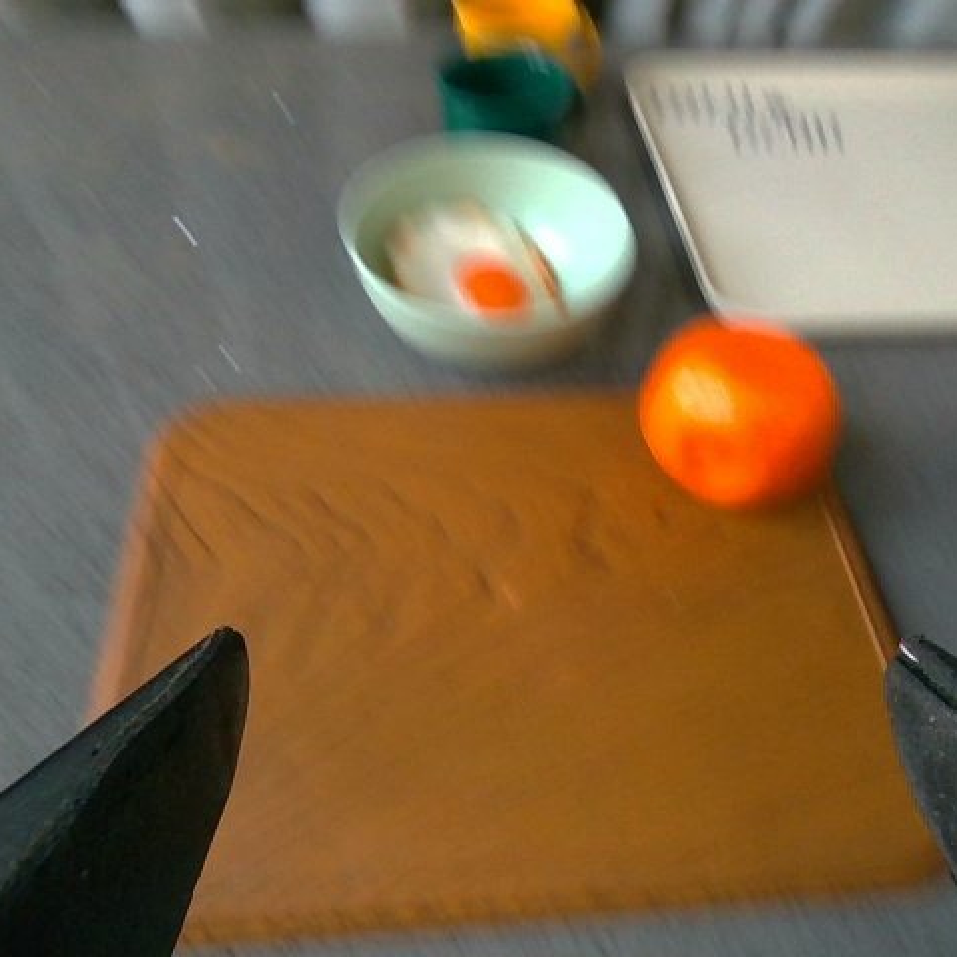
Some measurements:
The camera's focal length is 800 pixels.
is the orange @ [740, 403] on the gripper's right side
Yes
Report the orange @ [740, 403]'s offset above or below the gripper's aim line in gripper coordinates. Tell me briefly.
The gripper should go 1.8 inches down.
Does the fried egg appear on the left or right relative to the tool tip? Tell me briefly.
Left, that's it.
